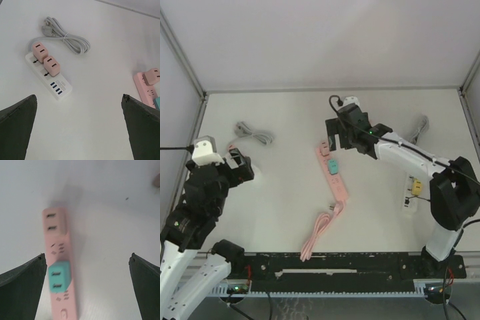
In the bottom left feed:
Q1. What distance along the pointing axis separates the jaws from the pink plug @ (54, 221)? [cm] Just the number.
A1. 7.1

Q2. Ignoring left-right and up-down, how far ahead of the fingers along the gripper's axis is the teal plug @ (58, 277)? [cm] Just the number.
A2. 0.8

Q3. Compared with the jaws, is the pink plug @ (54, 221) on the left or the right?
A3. left

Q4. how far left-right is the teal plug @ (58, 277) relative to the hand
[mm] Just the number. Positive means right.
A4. -44

